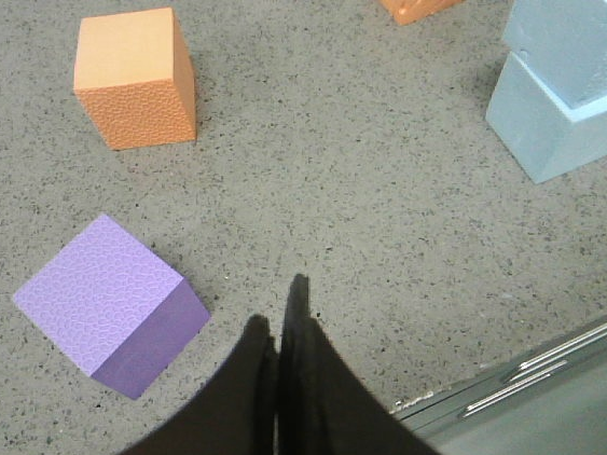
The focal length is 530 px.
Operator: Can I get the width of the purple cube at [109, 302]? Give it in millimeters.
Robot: 81 millimeters
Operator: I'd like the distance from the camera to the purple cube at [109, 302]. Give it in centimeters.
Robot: 24.8 centimeters
